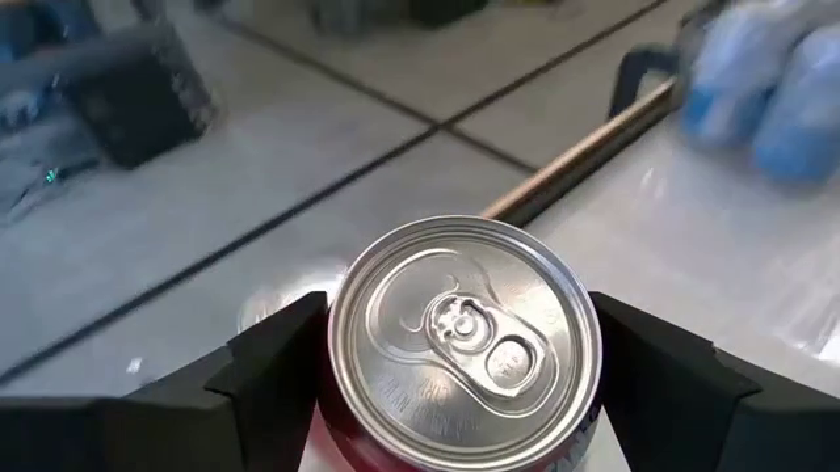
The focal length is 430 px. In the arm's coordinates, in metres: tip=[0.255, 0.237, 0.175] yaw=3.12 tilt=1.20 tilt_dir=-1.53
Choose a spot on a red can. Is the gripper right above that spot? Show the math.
Red can: at (462, 373)
Where the gripper would land: (462, 313)
Gap right in the picture ≈ 0.000 m
Gap up in the picture ≈ -0.025 m
Picture right, in the arm's axes = (cos(yaw), sin(yaw)) = (cos(3.12), sin(3.12)) = (-1.000, 0.022)
Picture up, in the arm's axes = (-sin(yaw), cos(yaw)) = (-0.022, -1.000)
Move = gap right × picture right + gap up × picture up = 0.000 × (-1.000, 0.022) + (-0.025) × (-0.022, -1.000) = (0.001, 0.025) m
New position = tip + move = (0.255, 0.237) + (0.001, 0.025) = (0.256, 0.262) m
Distance to move = √(0.001² + 0.025²) = 0.025 m
Lined up (within 0.02 m)? 0.025 ≥ 0.02, so no
